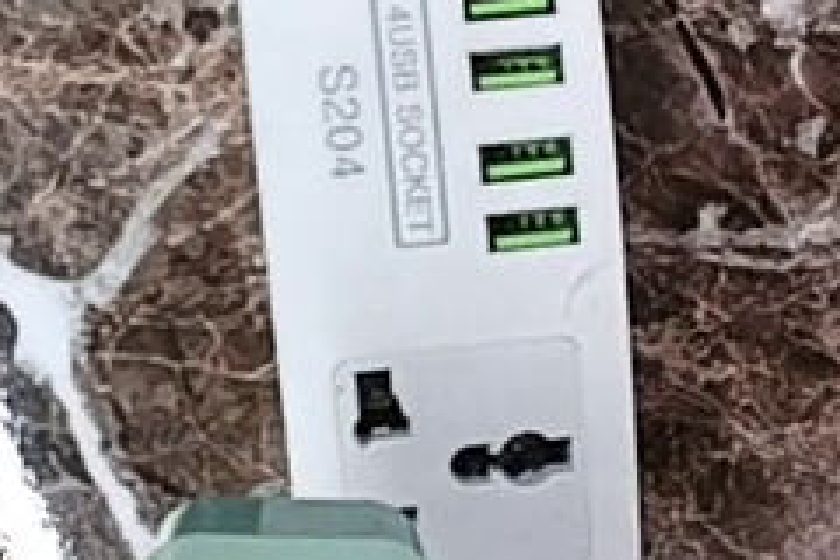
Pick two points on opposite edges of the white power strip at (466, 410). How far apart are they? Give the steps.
True span ≈ 4.8 cm
Edge pixels: (287, 429), (632, 394)
Span in the image = sqrt((632 - 287)^2 + (429 - 394)^2) = 347 px
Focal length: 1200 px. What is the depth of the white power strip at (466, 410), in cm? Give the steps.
Distance = focal length * true span / span in the image = 1200 * 4.8 / 347 = 16.6 cm
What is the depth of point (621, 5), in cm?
18.5
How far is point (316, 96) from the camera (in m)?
0.159
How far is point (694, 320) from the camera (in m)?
0.188
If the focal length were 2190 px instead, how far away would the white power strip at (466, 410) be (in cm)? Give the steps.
Distance = focal length * true span / span in the image = 2190 * 4.8 / 347 = 30.3 cm
